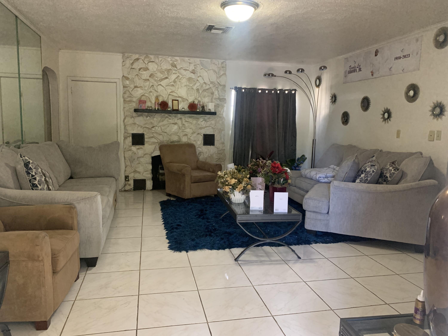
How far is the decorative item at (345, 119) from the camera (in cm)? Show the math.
Endpoints: (345, 110), (345, 125)
True span: about 24.8 cm
Span in pixels = 125 - 110 = 15 px
Focal length: about 340 px
Distance = focal length * true span / span in pixels = 340 * 24.8 / 15 = 562.1 cm
